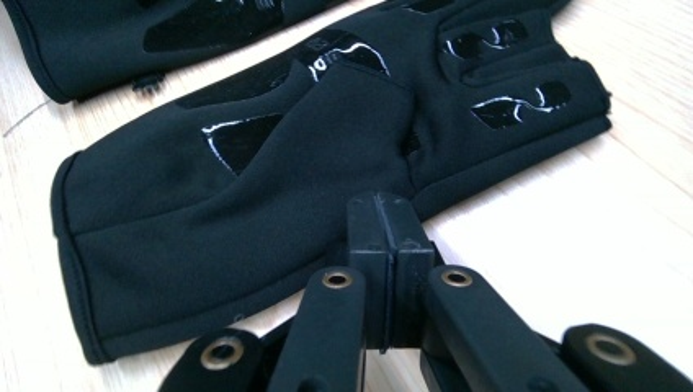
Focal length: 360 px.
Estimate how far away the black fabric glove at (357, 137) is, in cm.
12.6
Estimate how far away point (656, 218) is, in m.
0.11
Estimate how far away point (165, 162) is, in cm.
12.4
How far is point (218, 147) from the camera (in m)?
0.13
